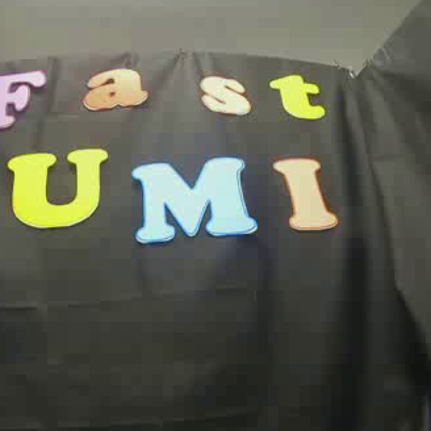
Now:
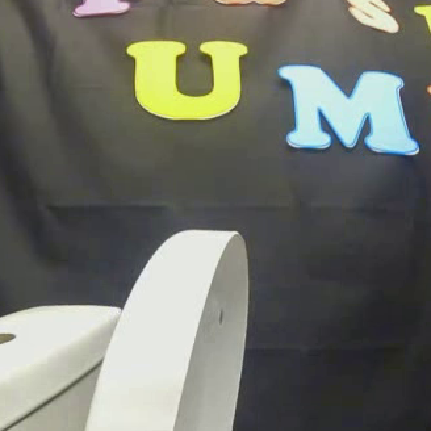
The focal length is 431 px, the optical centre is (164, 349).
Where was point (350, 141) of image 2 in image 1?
[192, 229]
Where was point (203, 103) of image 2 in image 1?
[66, 210]
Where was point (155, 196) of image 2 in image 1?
[26, 298]
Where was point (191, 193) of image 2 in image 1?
[55, 294]
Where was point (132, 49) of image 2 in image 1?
[12, 163]
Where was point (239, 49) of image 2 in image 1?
[101, 155]
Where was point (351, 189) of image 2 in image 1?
[195, 274]
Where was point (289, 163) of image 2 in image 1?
[139, 257]
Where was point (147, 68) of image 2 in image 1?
[23, 181]
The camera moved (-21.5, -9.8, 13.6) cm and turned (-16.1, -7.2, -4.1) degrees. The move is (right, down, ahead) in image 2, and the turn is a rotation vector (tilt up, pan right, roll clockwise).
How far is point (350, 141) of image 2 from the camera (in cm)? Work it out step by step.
Same point in image 1: (192, 229)
Lens distortion: too large to triangulate
Depth by eye ≈ 94.8 cm
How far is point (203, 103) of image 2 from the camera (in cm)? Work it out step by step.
Same point in image 1: (66, 210)
Lens distortion: too large to triangulate
Depth by eye ≈ 98.5 cm
